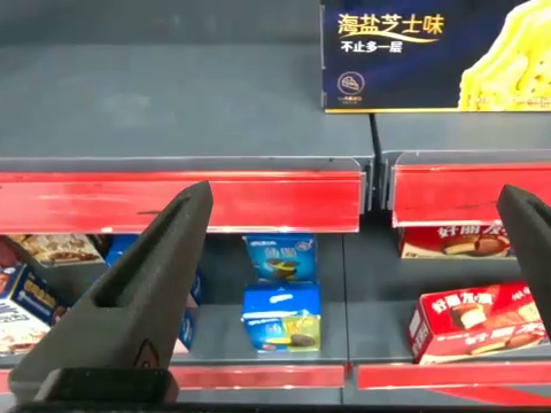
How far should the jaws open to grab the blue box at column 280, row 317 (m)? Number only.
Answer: 0.094
